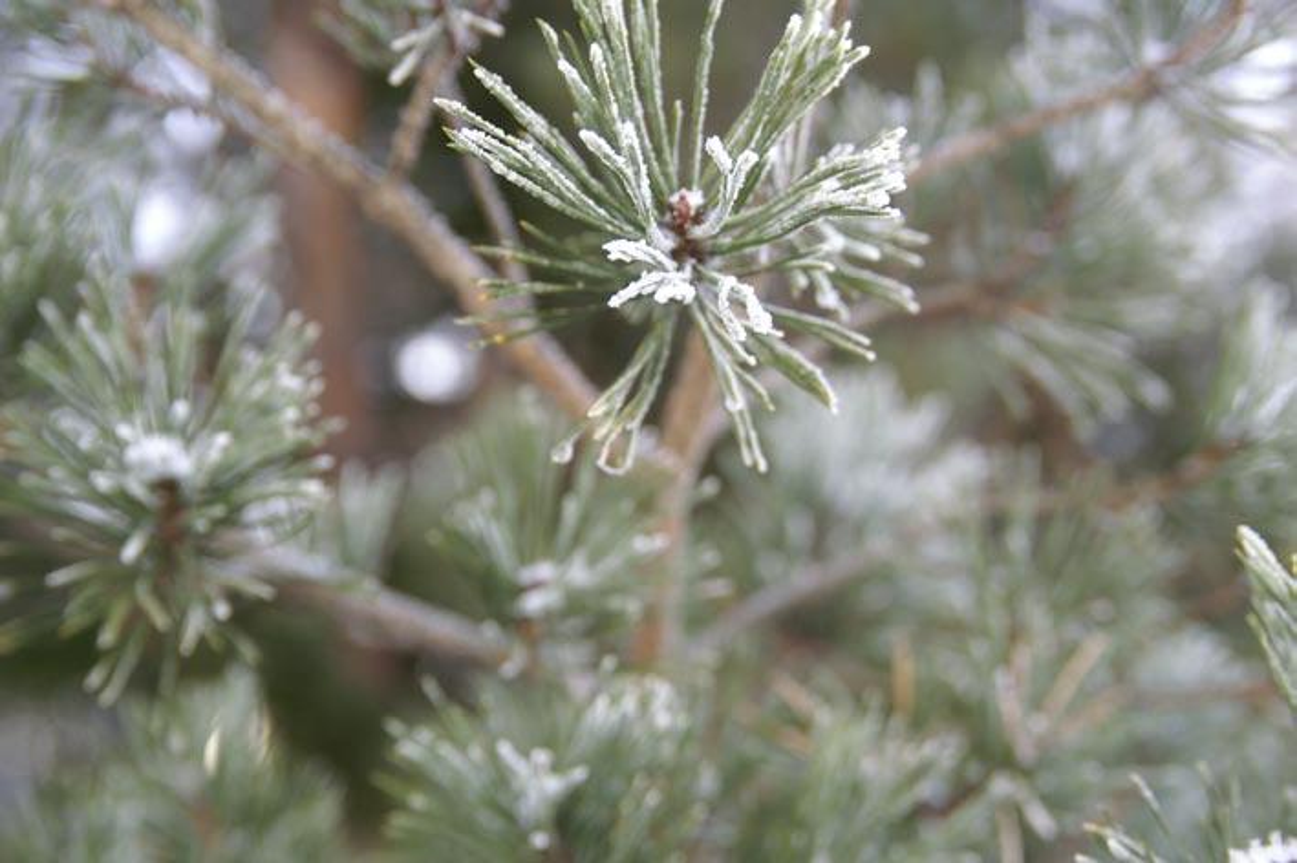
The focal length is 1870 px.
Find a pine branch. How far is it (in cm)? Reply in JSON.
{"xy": [910, 536], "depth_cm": 44.7}
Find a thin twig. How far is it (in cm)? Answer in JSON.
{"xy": [679, 494], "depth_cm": 37.7}
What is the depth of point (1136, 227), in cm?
43.3
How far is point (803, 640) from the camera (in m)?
0.50
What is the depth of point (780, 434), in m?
0.51
